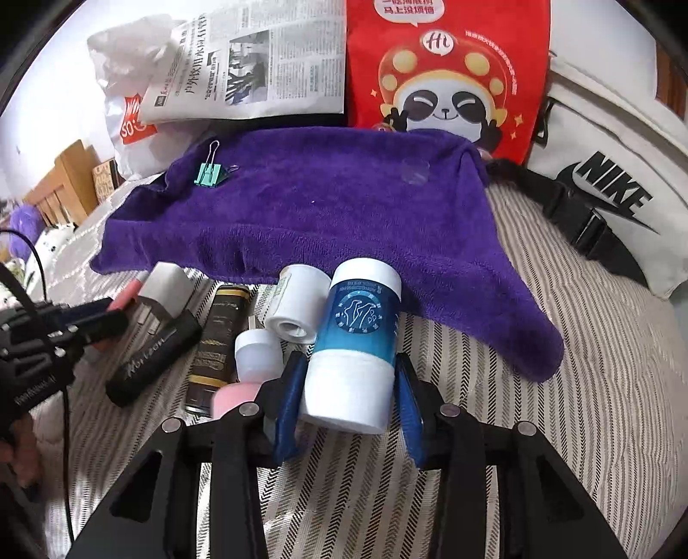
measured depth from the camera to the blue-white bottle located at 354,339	9.9cm
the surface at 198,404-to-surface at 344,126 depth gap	17.0cm
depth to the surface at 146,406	10.7cm
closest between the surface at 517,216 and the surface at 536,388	the surface at 536,388
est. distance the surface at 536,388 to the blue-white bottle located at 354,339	10.6cm
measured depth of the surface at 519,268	17.0cm
